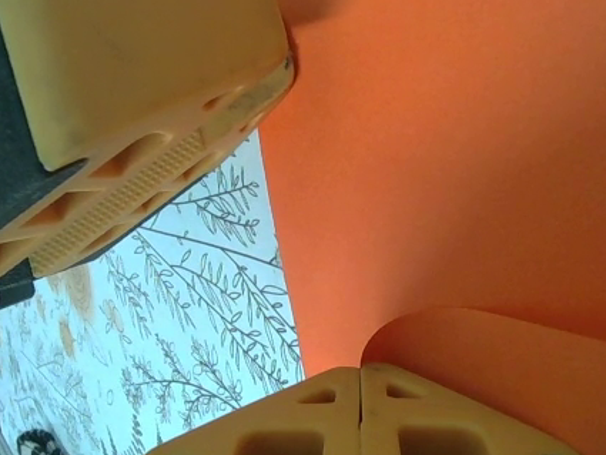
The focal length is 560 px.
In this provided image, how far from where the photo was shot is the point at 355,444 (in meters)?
0.069

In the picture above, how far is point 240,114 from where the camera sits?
101mm

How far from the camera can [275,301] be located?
0.405ft

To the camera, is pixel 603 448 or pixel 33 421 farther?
pixel 33 421

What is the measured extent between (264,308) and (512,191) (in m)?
0.070

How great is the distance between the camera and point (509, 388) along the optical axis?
0.246ft

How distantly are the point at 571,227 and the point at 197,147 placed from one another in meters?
0.063

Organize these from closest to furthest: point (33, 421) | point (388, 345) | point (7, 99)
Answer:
1. point (7, 99)
2. point (388, 345)
3. point (33, 421)

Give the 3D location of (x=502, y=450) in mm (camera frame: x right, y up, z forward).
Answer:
(24, -26, 66)

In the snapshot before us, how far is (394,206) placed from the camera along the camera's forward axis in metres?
0.089

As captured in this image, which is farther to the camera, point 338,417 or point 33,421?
point 33,421

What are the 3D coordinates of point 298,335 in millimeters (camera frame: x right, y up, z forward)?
(-1, -22, 119)

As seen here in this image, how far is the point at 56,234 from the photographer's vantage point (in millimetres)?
97

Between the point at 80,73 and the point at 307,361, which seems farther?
the point at 307,361

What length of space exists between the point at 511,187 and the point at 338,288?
0.139ft

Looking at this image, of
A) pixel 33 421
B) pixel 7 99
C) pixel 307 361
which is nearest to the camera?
pixel 7 99

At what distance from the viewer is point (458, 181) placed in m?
0.078

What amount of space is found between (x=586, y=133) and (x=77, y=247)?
89 millimetres

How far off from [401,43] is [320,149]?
0.026 metres

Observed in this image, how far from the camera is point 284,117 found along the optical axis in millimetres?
106

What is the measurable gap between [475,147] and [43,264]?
80 millimetres

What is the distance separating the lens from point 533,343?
0.233 ft

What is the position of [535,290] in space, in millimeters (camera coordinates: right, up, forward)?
(31, -8, 73)
